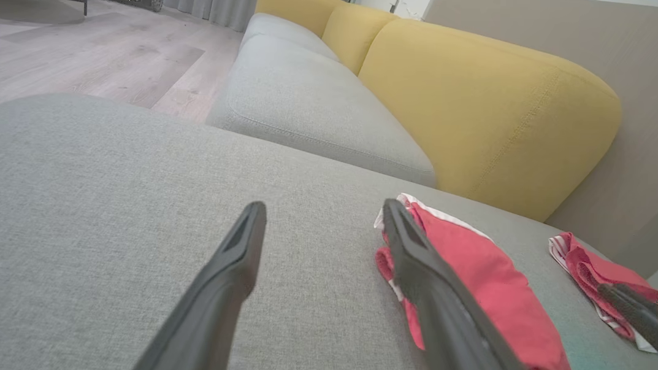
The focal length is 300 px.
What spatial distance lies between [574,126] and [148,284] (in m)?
0.825

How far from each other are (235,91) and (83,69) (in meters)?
1.036

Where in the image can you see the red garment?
(482, 281)

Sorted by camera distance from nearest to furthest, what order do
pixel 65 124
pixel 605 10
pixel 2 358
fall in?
pixel 2 358
pixel 65 124
pixel 605 10

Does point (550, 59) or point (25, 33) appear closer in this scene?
point (550, 59)

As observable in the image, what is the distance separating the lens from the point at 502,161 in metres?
0.697

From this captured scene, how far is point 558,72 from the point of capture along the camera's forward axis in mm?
634

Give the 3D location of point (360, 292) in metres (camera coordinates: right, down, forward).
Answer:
(0.027, 0.091, 0.255)

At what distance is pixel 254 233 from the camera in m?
0.089

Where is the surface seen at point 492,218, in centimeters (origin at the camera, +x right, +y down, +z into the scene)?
(27.4, 5.7, 50.4)

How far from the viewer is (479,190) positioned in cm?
74.0

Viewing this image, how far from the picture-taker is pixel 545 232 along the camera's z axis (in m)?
0.564

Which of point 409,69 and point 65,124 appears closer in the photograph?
point 65,124

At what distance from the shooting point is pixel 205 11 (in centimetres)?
314.9

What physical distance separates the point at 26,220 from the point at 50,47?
163.1 centimetres

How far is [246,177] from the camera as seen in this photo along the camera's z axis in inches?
13.19

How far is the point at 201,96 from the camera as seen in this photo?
1.434 m

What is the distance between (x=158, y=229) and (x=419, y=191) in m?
0.383
